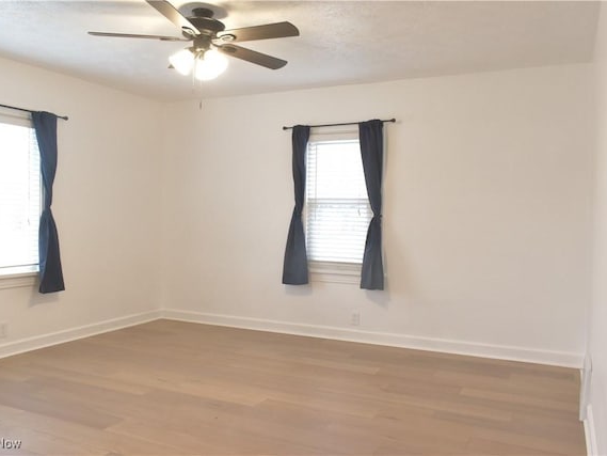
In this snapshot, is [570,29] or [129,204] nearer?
[570,29]

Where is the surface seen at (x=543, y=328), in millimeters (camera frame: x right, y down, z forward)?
(2023, 845, 4420)

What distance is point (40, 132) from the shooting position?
4634 millimetres

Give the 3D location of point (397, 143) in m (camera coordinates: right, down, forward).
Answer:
(0.88, -0.79, 4.93)

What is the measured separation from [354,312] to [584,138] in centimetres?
253

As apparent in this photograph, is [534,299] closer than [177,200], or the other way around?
[534,299]

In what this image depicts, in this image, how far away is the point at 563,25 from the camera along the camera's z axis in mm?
3420

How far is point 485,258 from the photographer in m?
4.61

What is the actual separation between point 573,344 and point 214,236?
369 centimetres

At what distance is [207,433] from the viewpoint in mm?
2933

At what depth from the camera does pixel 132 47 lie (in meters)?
4.04

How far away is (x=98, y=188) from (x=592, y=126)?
15.0 feet

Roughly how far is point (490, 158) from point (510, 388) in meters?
1.94

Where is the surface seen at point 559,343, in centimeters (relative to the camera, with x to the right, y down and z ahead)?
(214, 96, 437)

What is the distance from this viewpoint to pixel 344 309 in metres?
5.22

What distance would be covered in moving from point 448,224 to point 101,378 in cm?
315

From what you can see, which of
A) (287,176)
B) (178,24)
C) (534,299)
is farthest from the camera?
(287,176)

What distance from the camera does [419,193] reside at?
191 inches

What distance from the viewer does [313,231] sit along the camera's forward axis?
537 centimetres

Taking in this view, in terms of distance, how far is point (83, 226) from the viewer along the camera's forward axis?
518cm

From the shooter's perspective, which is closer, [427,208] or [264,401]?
[264,401]

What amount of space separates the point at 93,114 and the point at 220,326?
256 cm

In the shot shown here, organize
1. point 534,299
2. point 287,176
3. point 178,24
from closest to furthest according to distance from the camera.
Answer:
point 178,24
point 534,299
point 287,176
